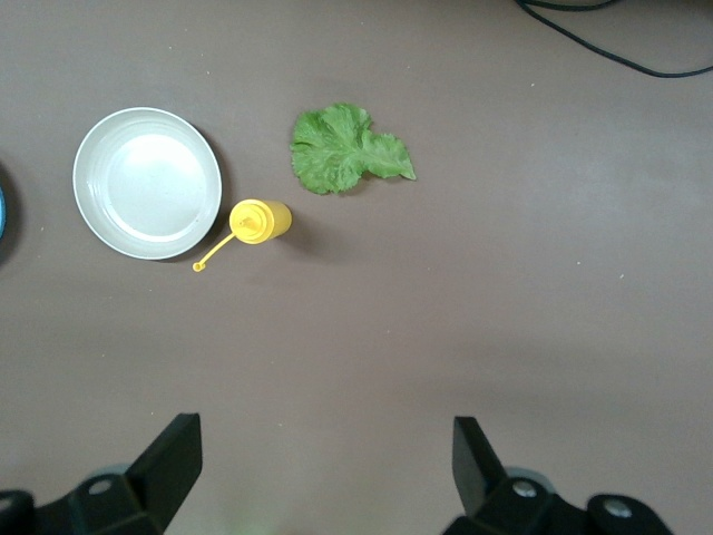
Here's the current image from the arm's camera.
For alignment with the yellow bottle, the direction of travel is left.
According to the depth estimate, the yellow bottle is 45 cm from the camera.
